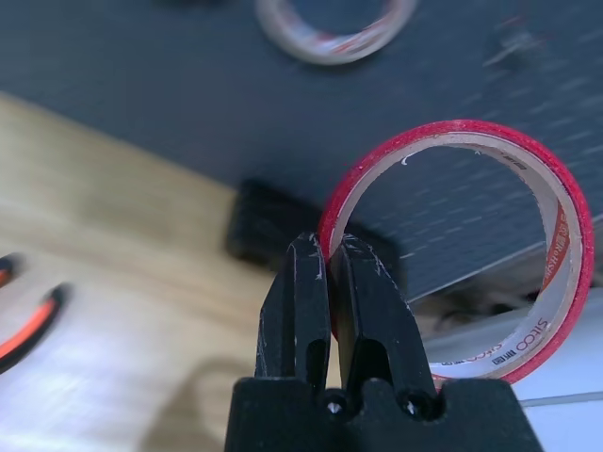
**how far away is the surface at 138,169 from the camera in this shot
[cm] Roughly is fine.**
35cm

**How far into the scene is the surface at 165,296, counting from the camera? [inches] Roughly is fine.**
12in

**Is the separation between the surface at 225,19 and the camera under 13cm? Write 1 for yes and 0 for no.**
0

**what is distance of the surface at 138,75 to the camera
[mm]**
283mm

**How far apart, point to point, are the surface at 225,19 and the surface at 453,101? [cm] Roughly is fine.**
17cm

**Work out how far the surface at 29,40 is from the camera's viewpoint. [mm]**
268mm

